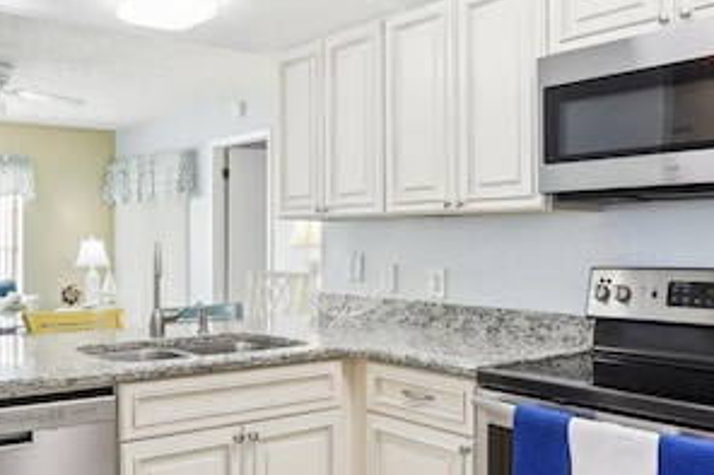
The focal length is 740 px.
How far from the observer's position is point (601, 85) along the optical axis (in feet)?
7.46

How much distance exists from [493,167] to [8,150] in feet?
19.2

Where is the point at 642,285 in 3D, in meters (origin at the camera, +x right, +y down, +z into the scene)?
(0.84, 0.15, 2.45)

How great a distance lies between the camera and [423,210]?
107 inches

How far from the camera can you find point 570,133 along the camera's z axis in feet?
7.69

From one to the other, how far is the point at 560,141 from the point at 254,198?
4.32 meters

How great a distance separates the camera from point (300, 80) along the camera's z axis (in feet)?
10.4

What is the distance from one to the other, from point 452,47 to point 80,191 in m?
5.78

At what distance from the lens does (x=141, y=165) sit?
692 cm

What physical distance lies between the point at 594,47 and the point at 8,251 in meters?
6.27

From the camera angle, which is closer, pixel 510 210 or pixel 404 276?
pixel 510 210

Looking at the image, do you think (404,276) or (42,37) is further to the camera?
(42,37)

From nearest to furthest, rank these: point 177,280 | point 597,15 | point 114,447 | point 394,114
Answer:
point 114,447
point 597,15
point 394,114
point 177,280

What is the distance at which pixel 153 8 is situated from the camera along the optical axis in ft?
8.12

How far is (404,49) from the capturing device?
9.13ft

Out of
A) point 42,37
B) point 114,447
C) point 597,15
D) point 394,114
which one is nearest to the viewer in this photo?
point 114,447

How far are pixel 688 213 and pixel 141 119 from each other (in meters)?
5.55

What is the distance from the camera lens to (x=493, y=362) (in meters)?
2.25

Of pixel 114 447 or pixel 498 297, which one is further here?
pixel 498 297

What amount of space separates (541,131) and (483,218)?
586 millimetres

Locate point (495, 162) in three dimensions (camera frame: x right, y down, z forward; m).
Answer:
(0.43, -0.24, 2.53)

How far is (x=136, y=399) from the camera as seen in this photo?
1.95 metres

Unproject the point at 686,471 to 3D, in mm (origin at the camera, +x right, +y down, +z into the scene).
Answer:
(663, 488, 1700)
